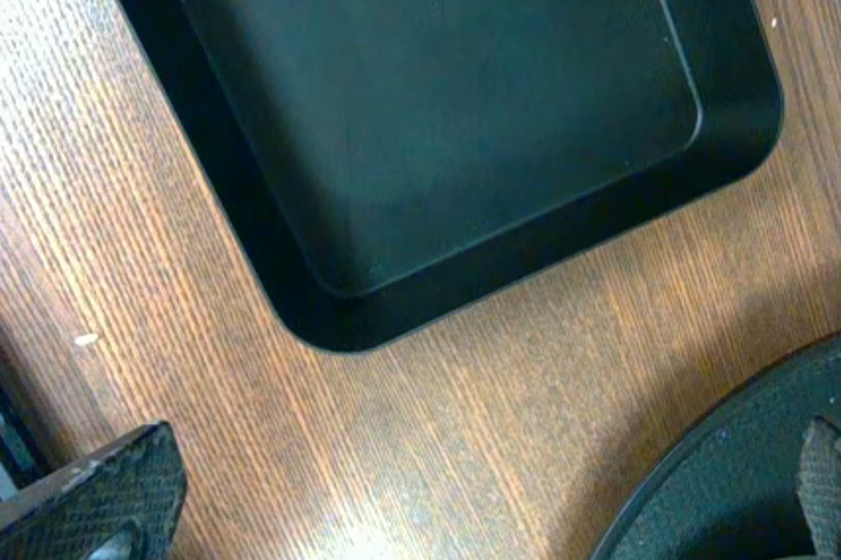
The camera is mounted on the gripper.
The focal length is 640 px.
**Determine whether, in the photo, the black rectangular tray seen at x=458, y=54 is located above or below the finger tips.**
above

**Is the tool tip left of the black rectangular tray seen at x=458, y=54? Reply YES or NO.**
NO

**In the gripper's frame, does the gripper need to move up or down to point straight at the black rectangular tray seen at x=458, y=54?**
up

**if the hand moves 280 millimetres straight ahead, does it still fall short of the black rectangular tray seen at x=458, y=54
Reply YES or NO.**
NO

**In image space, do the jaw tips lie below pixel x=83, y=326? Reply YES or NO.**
YES

